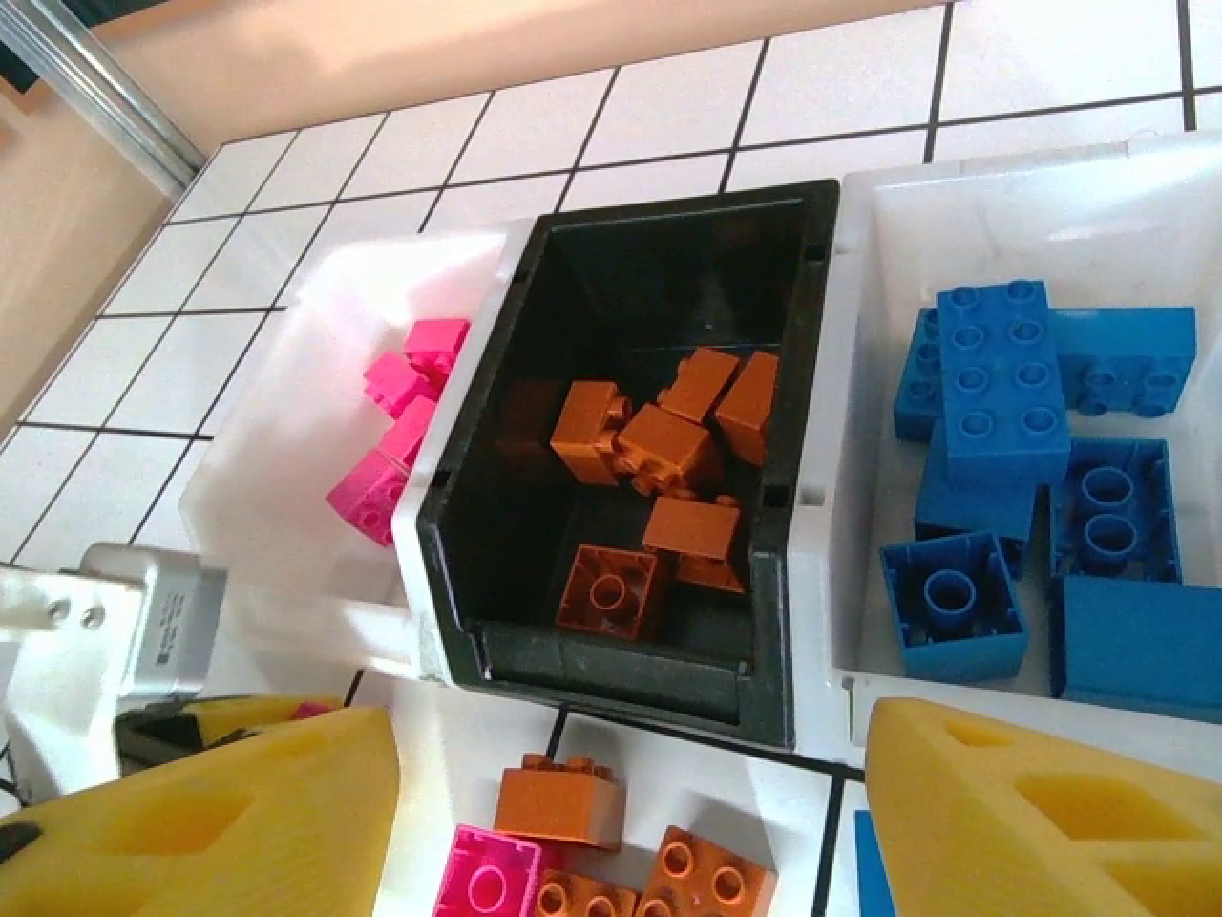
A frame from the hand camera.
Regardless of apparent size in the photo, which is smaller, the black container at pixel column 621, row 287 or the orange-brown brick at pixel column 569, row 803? the orange-brown brick
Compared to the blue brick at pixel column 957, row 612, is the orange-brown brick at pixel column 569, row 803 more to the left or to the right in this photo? left
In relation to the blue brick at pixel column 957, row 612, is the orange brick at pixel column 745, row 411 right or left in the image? left
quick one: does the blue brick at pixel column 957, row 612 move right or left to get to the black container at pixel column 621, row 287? left
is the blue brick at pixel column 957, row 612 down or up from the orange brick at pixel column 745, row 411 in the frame down
